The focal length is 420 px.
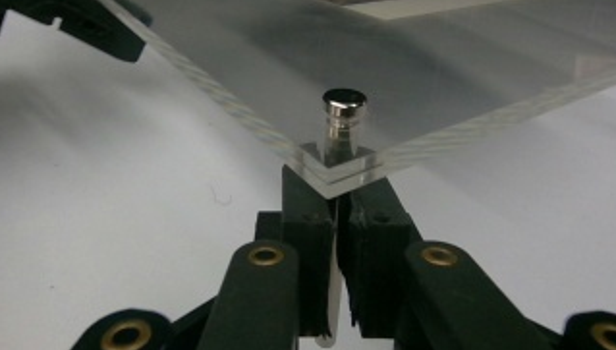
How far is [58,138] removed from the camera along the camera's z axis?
0.745 feet

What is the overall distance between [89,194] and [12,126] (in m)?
0.08

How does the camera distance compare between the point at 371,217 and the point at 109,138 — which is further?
the point at 109,138

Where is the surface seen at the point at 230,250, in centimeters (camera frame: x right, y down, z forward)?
(-3.3, 3.2, 17.8)

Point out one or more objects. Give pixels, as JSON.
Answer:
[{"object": "metal standoff", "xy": [344, 116]}]

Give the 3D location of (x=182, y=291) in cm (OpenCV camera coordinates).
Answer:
(-5.0, 4.6, 16.6)

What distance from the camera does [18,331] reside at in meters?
0.15

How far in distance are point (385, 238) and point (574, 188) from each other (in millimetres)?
166

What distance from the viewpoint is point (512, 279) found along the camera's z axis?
0.17 meters

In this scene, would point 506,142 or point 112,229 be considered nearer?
point 112,229

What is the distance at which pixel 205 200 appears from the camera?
197mm

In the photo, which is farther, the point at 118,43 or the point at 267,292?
the point at 118,43

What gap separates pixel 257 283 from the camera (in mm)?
65

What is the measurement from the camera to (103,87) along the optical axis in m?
0.26

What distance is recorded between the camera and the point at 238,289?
63 millimetres

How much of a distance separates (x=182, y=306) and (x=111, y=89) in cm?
16.0

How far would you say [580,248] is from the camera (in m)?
0.18

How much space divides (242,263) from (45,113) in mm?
232
